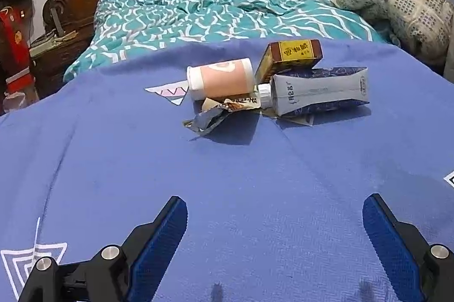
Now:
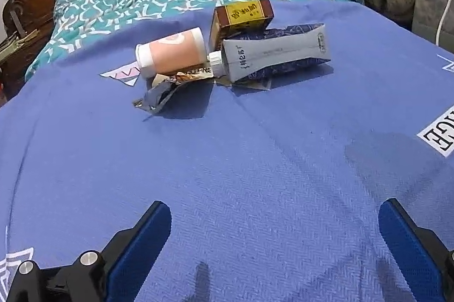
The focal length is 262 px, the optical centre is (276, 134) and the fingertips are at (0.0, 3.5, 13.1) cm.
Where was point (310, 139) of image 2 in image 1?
[345, 175]
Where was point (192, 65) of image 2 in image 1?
[239, 94]
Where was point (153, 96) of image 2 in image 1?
[203, 119]
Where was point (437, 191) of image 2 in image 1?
out of view
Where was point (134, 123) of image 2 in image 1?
[178, 141]
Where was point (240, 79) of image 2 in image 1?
[286, 113]
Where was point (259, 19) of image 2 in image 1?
[308, 58]
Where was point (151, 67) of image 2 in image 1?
[201, 91]
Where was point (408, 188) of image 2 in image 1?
[430, 225]
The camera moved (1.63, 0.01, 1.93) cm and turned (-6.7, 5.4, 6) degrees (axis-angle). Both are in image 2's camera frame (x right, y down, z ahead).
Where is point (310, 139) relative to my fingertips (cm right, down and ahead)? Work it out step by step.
Same point in image 1: (345, 175)
Lens distortion: too large to triangulate
Depth ~ 21.1 cm
Right of the camera = (x - centre x) * depth / focal length = (310 - 276) * 21.1 / 262 = 2.7 cm
Down from the camera = (y - centre y) * depth / focal length = (139 - 134) * 21.1 / 262 = 0.4 cm
Offset = (right, down, depth) - fingertips = (2.7, 0.4, 21.1) - (0.0, 3.5, 13.1) = (2.7, -3.1, 8.0) cm
Between the fingers? no
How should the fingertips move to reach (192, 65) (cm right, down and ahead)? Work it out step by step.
Same point in image 1: (239, 94)
Lens distortion: too large to triangulate
Depth ~ 28.7 cm
Right of the camera ~ -9.8 cm
Down from the camera ~ -8.0 cm
Offset = (right, down, depth) - fingertips = (-9.8, -8.0, 28.7) - (0.0, 3.5, 13.1) = (-9.8, -11.5, 15.6) cm
Between the fingers? no
